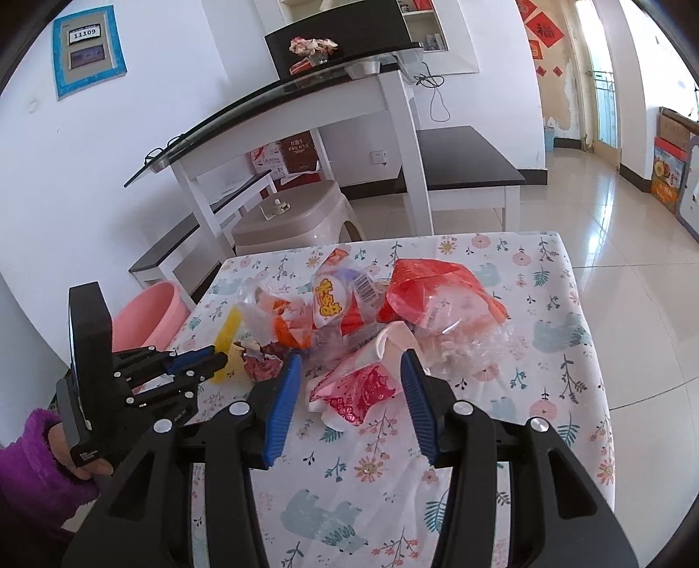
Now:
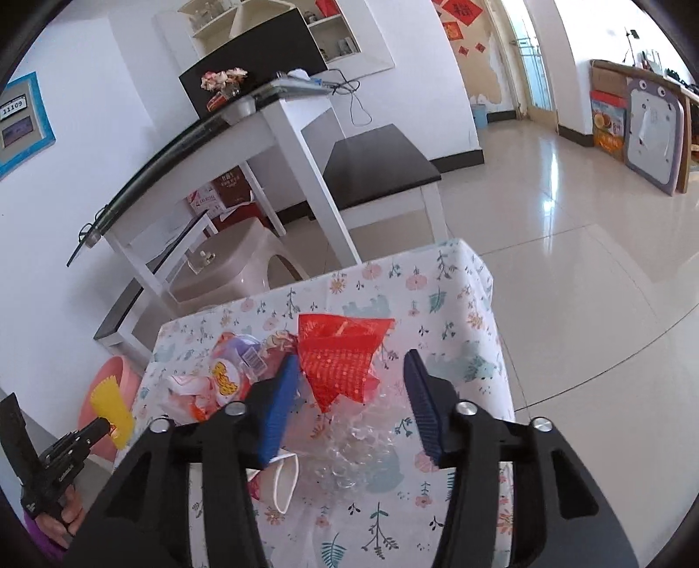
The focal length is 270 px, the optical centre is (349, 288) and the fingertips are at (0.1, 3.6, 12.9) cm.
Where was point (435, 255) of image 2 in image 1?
[537, 240]
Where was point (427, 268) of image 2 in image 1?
[530, 250]
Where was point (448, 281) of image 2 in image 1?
[550, 263]
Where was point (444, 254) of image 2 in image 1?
[545, 242]
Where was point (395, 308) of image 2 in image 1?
[504, 277]
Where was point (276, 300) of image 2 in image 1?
[378, 250]
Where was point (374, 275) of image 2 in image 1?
[483, 245]
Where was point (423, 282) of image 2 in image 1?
[527, 260]
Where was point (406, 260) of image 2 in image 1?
[512, 238]
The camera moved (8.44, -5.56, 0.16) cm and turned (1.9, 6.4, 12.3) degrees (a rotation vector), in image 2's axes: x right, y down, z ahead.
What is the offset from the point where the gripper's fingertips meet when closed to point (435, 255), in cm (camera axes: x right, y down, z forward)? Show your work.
Match in image 1: (537, 240)
Lens distortion: too large to triangulate
Estimated depth ≈ 29.0 cm
Right of the camera ≈ 9.6 cm
Down from the camera ≈ -3.6 cm
Offset = (right, down, depth) − fingertips = (9.6, -3.6, 29.0) − (0.1, 3.6, 12.9) = (9.5, -7.2, 16.1) cm
If I closed now, would that point be between the fingertips? no
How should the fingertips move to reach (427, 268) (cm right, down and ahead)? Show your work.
Match in image 1: (530, 250)
Lens distortion: too large to triangulate
Estimated depth ≈ 28.6 cm
Right of the camera = (x − centre x) × depth / focal length = (427 − 349) × 28.6 / 270 = 8.3 cm
Down from the camera = (y − centre y) × depth / focal length = (268 − 288) × 28.6 / 270 = -2.1 cm
Offset = (right, down, depth) − fingertips = (8.3, -2.1, 28.6) − (0.1, 3.6, 12.9) = (8.2, -5.7, 15.7) cm
If I closed now, would that point be between the fingertips? no
